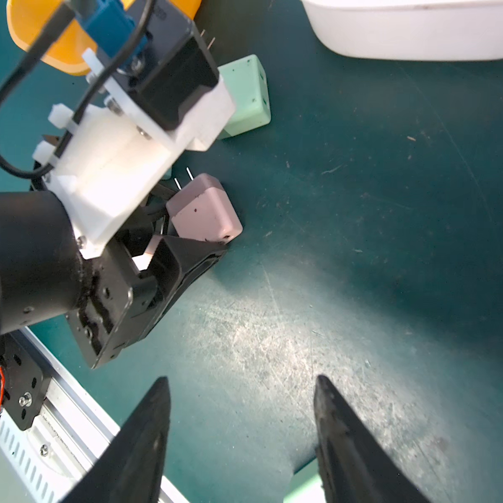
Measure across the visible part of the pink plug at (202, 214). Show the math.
Real span: about 4.3 cm
Opposite edges: (175, 230), (229, 199)
Span in pixels = sqrt((229 - 175)^2 + (230 - 199)^2) = 62 px
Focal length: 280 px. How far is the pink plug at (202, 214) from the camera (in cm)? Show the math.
Distance from the camera = focal length * real span / span in pixels = 280 * 4.3 / 62 = 19.4 cm
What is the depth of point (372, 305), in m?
0.175
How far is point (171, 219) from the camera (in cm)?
20.4
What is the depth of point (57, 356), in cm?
29.0
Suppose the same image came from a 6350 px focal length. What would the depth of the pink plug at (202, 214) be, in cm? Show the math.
Distance from the camera = focal length * real span / span in pixels = 6350 * 4.3 / 62 = 440.4 cm
